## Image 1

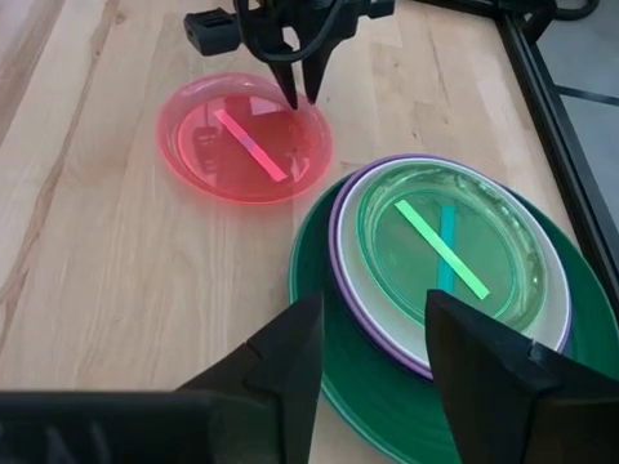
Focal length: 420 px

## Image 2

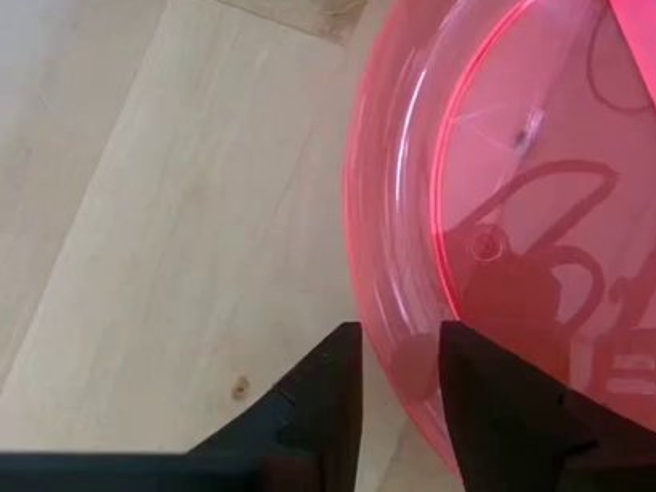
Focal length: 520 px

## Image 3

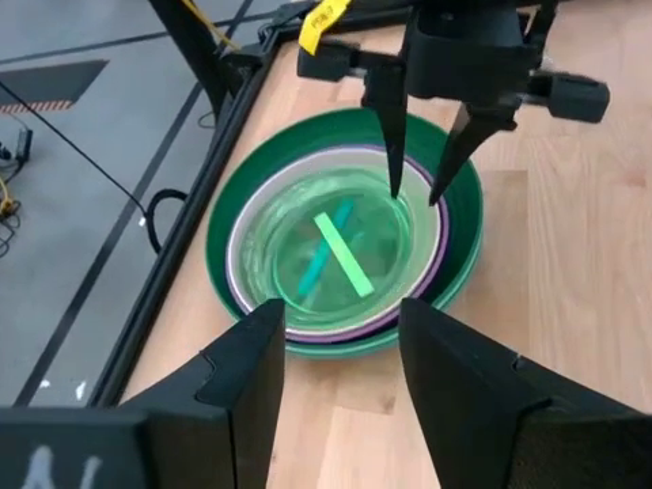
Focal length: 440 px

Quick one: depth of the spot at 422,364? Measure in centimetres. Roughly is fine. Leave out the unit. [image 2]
11
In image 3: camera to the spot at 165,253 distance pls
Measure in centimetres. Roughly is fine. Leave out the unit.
48
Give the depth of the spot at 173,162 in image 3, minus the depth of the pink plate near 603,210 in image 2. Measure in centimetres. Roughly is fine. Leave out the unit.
192
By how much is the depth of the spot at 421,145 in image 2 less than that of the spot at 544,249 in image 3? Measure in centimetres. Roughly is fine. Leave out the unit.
27
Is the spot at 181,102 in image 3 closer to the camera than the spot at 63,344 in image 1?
No
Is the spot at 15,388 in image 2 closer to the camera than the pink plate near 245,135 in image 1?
Yes
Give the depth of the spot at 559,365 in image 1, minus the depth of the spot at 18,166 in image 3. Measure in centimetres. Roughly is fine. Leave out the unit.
-232
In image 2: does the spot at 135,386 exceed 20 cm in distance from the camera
No
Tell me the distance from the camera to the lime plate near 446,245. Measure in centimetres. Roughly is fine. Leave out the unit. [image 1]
32
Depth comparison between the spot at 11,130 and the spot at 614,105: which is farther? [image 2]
spot at 11,130
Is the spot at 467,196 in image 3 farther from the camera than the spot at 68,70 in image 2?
Yes
